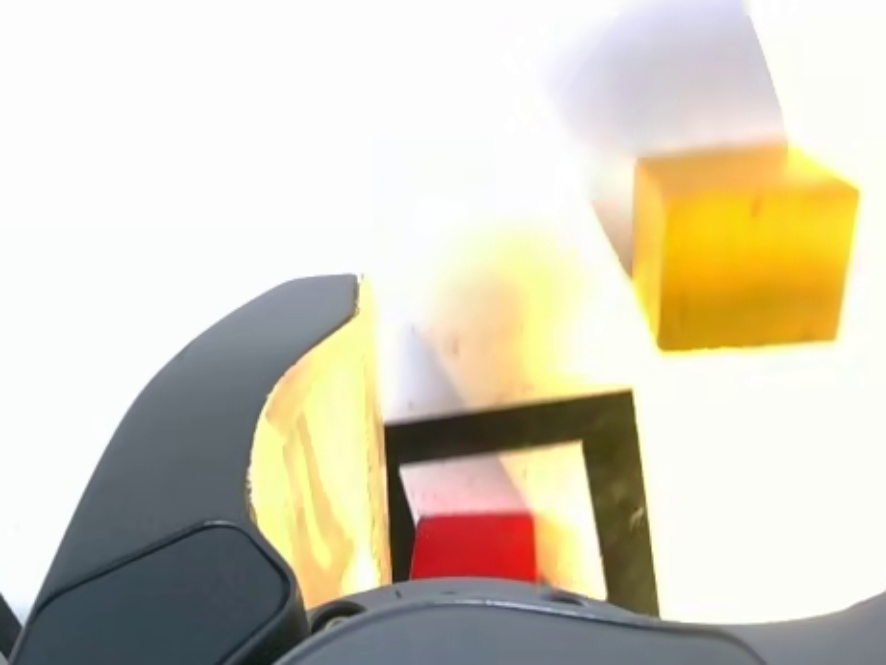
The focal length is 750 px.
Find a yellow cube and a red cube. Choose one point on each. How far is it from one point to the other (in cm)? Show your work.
Yellow cube: pixel (742, 245), depth ≈ 16.6 cm
Red cube: pixel (473, 542), depth ≈ 25.0 cm
Difference across the image ≈ 9.9 cm
Depth difference = 25.0 - 16.6 = 8.4 cm
Straight-line distance = sqrt(difference across the image^2 + depth difference^2) = sqrt(9.9^2 + 8.4^2) = 13.0 cm
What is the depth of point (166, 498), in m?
0.078
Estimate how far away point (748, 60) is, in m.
0.184
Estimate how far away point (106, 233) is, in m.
0.233
